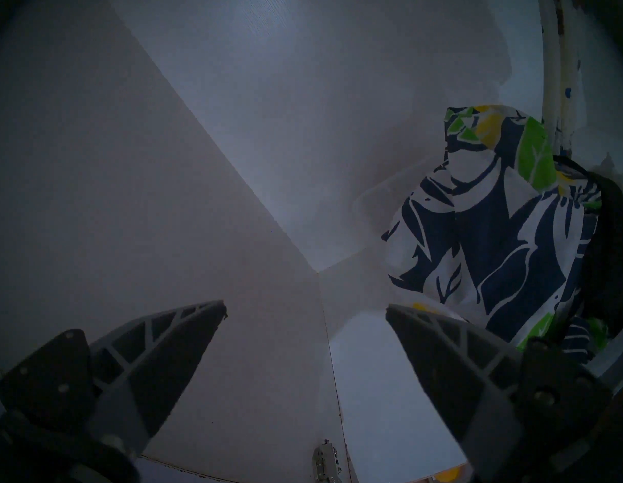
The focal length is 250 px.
### How far away does the spot at pixel (x=284, y=328) sit from the point where this was shot? Roughly is fine. Answer in a sentence.
From the look of it, the spot at pixel (x=284, y=328) is 391 mm from the camera.

### What is the depth value of the spot at pixel (x=203, y=250)? Roughly is fine. Answer in a sentence.
Relative to the camera, the spot at pixel (x=203, y=250) sits at a depth of 305 mm.

### What's the distance from my viewpoint to the spot at pixel (x=229, y=247)? Roughly is fine. Answer in a sentence.
The spot at pixel (x=229, y=247) is at a depth of 362 mm.

### Depth order question: does the spot at pixel (x=149, y=91) come after the spot at pixel (x=342, y=347) going away from the camera?
No

### Is the spot at pixel (x=431, y=455) less than 710 mm from the camera?
Yes

### depth of the spot at pixel (x=238, y=213)
Roughly is fine. Tell me briefly.
The depth at the spot at pixel (x=238, y=213) is 444 mm.

